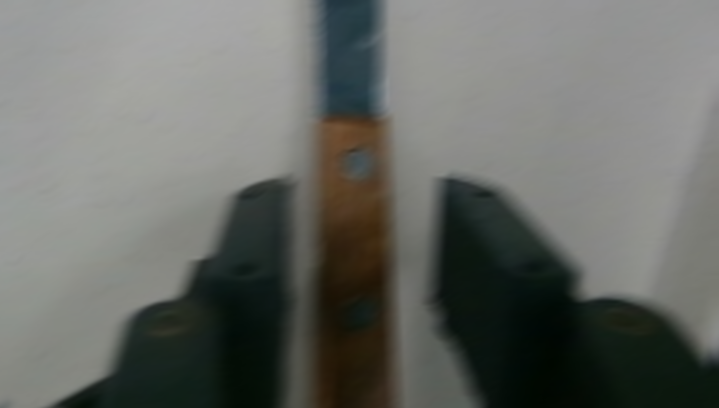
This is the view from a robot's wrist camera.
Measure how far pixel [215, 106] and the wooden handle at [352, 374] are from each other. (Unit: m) 0.060m.
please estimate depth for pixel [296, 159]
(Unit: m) 0.110m.
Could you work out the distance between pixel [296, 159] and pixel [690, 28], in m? 0.106m.
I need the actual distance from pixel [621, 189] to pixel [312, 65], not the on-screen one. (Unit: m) 0.076m.
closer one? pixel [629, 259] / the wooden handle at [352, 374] The wooden handle at [352, 374].
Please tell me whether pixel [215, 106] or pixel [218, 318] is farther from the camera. Pixel [215, 106].
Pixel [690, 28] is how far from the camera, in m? 0.147m.
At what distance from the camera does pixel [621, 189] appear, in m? 0.139m.
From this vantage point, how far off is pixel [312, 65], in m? 0.124m.
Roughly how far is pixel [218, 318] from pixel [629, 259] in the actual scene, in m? 0.104m.
